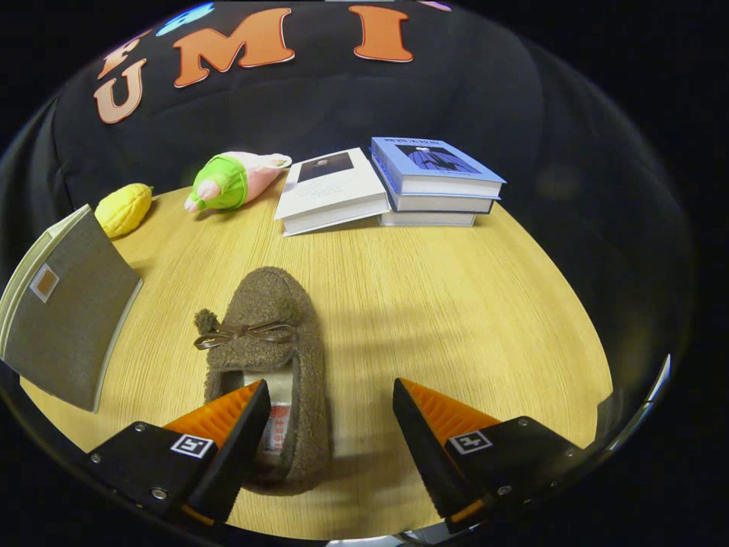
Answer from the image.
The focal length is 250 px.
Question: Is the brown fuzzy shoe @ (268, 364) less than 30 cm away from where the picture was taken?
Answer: yes

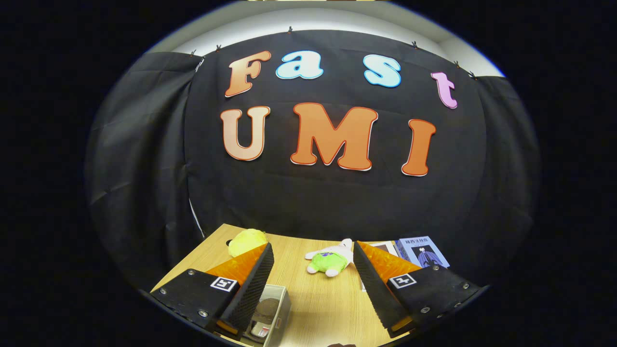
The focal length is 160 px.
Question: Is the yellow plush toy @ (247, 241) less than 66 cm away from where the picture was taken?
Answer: yes

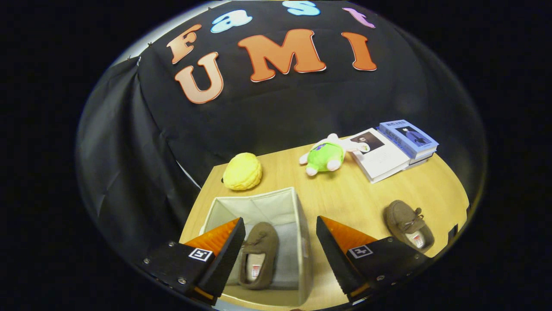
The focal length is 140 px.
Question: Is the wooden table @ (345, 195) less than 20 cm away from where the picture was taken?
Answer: no

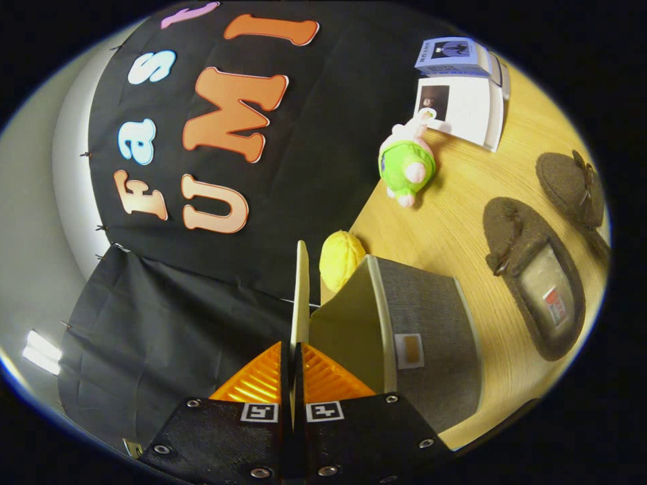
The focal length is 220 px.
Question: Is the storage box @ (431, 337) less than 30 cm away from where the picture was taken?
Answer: yes

